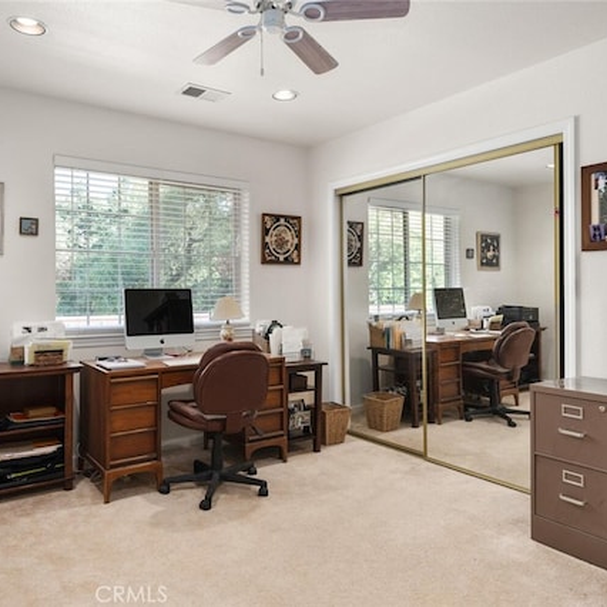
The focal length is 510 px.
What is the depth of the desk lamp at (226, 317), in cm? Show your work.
Endpoints: (227, 295), (227, 342)
Physical size ≈ 37.7 cm
Size in pixels = 342 - 295 = 47 px
Distance = focal length * physical size / size in pixels = 510 * 37.7 / 47 = 409.1 cm
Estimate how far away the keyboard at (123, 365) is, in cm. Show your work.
Endpoints: (98, 365), (145, 363)
Physical size ≈ 30.3 cm
Size in pixels = sqrt((145 - 98)^2 + (365 - 363)^2) = 47 px
Distance = focal length * physical size / size in pixels = 510 * 30.3 / 47 = 328.8 cm
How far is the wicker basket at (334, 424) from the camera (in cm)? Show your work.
Endpoints: (334, 401), (333, 445)
Physical size ≈ 36.2 cm
Size in pixels = sqrt((334 - 333)^2 + (445 - 401)^2) = 44 px
Distance = focal length * physical size / size in pixels = 510 * 36.2 / 44 = 419.6 cm
